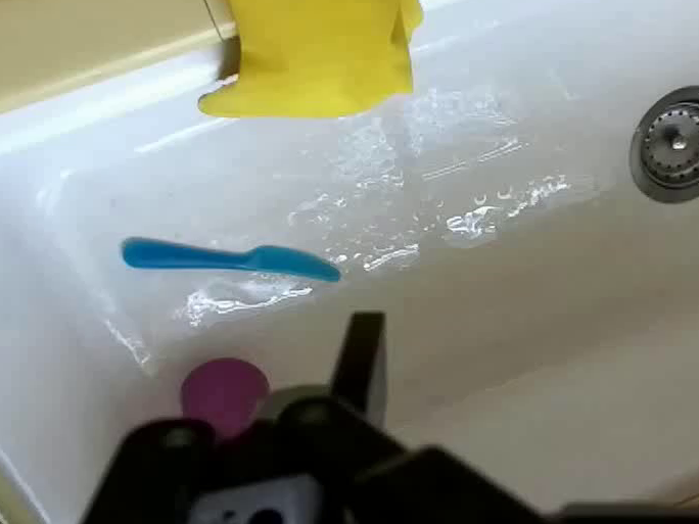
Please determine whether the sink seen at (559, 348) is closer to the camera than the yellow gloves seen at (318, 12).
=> no
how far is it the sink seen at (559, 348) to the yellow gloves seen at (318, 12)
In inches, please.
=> 18.6
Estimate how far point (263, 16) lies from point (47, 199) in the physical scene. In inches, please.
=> 11.4
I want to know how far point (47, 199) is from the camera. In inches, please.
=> 22.9
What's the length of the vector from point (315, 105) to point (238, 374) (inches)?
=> 12.5
